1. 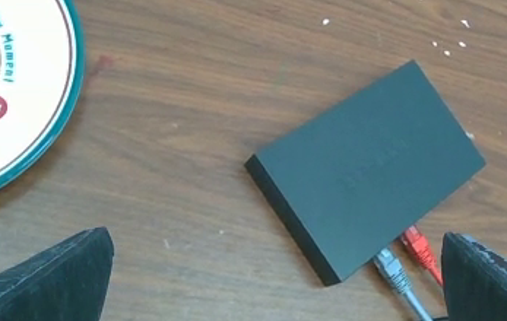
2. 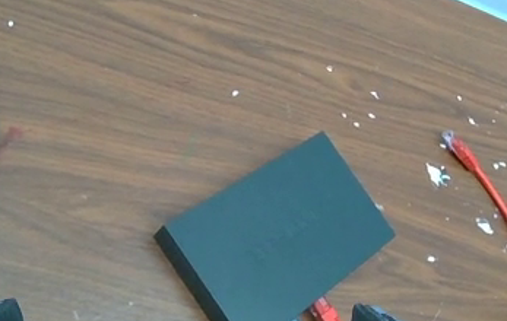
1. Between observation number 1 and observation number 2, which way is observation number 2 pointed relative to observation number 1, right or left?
Right
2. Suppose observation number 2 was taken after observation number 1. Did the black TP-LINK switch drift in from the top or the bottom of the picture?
The top
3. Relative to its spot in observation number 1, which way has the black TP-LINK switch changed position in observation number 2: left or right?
Left
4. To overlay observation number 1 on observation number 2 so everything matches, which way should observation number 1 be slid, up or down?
Down
